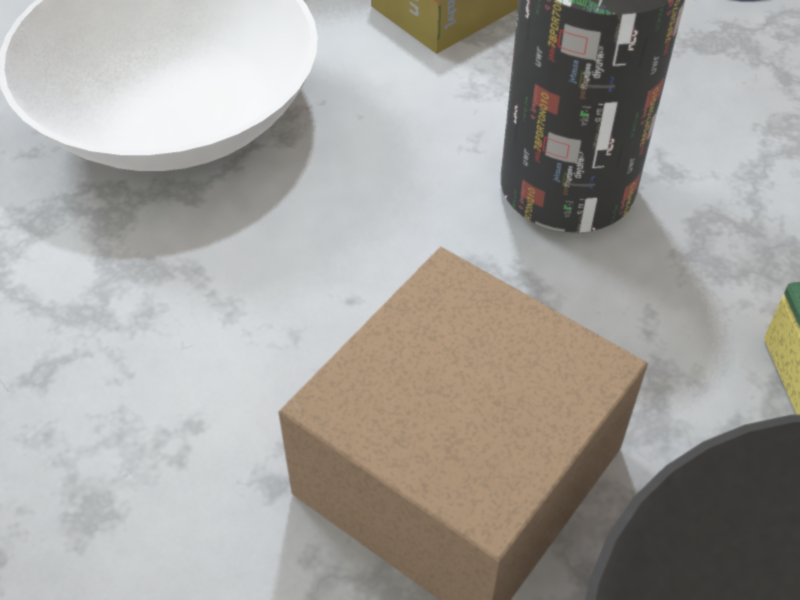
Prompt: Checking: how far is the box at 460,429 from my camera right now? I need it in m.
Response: 0.356 m.

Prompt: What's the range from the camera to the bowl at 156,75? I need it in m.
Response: 0.554 m.

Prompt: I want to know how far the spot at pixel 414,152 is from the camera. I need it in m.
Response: 0.524 m.

